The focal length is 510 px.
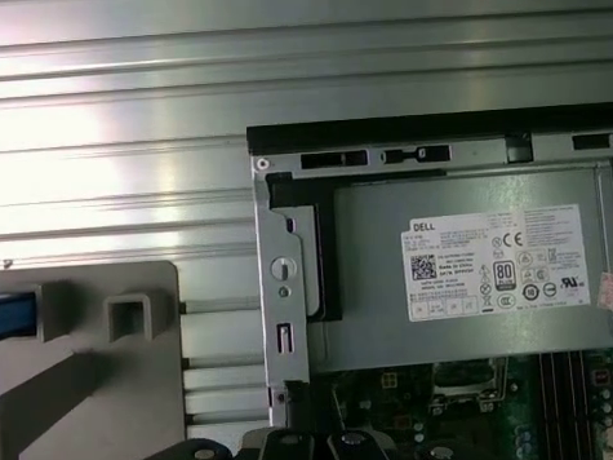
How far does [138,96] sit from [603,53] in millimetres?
345

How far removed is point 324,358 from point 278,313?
0.032 m

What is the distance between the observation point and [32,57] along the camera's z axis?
1.182 feet

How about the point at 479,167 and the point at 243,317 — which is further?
the point at 243,317

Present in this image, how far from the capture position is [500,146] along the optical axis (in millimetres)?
210

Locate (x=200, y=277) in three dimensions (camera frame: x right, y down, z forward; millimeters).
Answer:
(-76, 34, 365)

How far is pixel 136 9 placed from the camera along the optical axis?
36.6 cm

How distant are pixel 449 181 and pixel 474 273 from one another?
0.040 metres

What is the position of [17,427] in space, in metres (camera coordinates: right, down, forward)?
(-0.136, 0.093, 0.233)

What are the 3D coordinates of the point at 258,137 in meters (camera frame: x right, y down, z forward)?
(-0.019, -0.036, 0.200)

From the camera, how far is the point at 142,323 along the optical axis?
0.349 meters

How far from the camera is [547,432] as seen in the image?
0.360 m

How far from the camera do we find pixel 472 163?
210mm

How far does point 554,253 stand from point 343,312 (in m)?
0.092

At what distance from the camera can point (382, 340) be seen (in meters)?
0.215

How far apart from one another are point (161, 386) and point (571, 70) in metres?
0.375

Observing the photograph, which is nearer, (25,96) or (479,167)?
(479,167)

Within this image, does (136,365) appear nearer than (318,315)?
No

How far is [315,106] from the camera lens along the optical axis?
0.372m

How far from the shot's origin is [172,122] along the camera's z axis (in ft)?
1.200
